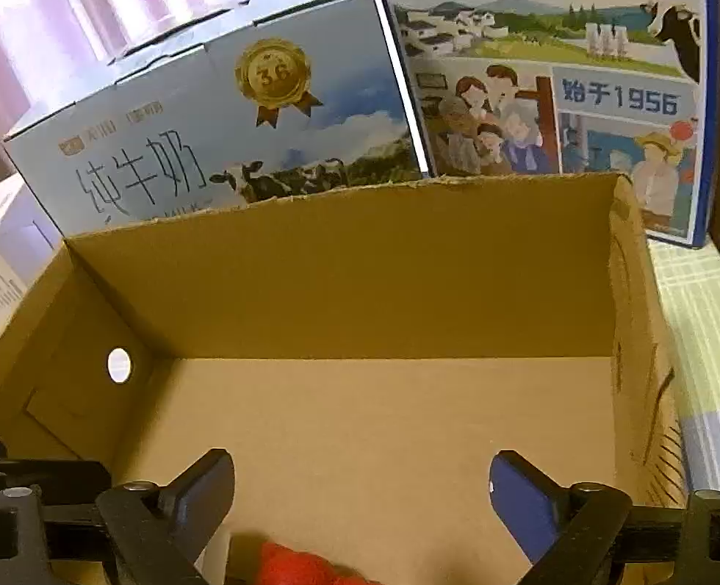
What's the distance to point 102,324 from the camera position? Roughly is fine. approximately 14 in
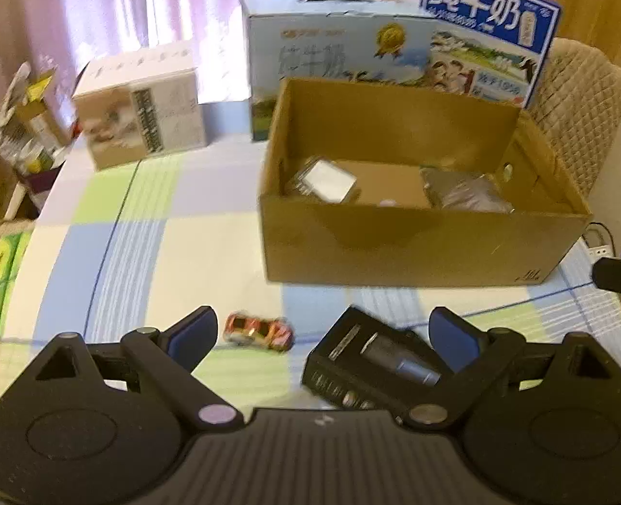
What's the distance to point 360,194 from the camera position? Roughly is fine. approximately 18 in
